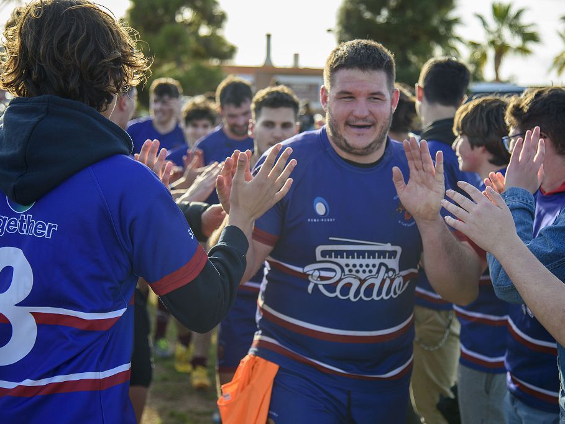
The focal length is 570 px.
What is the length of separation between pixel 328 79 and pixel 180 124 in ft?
16.2

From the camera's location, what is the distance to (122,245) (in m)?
1.81

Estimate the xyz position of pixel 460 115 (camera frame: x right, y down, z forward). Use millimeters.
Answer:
(1124, -609, 3570)

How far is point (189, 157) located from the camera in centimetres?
591

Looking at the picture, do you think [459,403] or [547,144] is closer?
[547,144]

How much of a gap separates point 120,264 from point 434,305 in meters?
3.14

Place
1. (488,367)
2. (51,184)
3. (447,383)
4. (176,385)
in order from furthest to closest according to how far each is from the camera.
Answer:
1. (176,385)
2. (447,383)
3. (488,367)
4. (51,184)

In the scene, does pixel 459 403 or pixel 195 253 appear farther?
pixel 459 403

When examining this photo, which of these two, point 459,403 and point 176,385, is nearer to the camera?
point 459,403

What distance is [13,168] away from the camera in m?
1.74

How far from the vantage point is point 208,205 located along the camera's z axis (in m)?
2.87

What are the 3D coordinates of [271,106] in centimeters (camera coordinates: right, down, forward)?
(-10, -90, 487)

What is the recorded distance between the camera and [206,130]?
7.62 metres

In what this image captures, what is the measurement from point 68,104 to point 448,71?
11.7ft

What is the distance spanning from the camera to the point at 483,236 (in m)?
2.06

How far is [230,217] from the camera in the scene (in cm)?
226

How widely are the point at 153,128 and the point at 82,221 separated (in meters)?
5.83

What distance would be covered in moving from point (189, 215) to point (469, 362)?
6.43 feet

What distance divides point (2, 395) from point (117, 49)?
1.13 m

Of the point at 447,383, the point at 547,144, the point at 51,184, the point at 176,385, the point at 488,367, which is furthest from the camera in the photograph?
the point at 176,385

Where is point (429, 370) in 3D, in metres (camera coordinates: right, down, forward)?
(1.16, 1.25, 4.48)

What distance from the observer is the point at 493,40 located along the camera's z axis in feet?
116

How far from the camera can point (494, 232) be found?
6.67 ft
